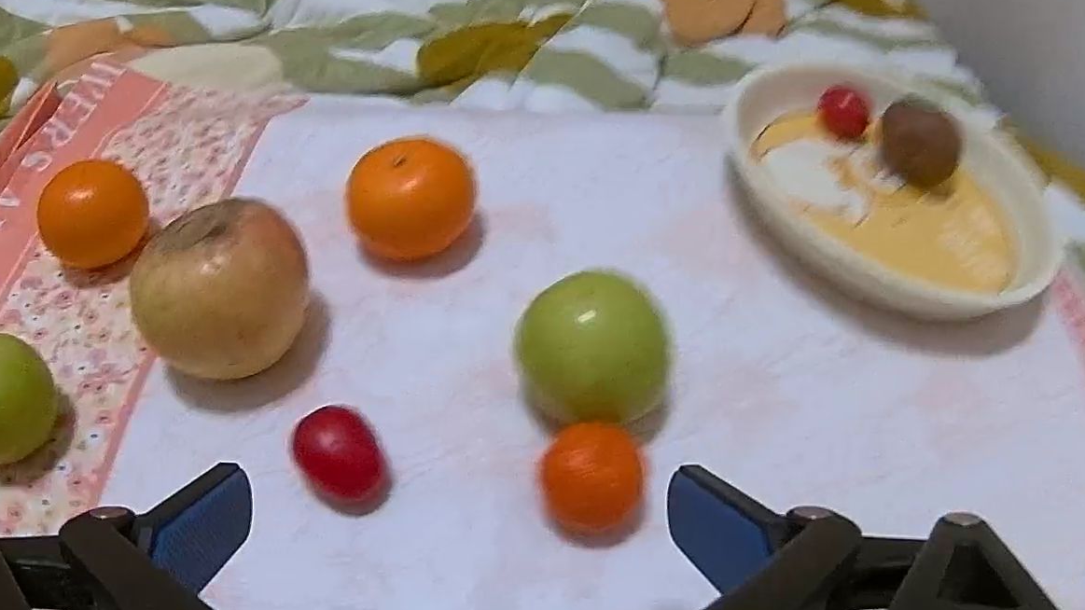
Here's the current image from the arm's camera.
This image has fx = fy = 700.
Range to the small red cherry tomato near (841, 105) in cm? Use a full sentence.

The photo places the small red cherry tomato near (841, 105) at a depth of 34.6 cm.

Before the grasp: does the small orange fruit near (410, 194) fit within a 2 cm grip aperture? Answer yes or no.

no

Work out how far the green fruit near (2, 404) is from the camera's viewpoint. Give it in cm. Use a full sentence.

The distance between the lens and the green fruit near (2, 404) is 22.5 cm.

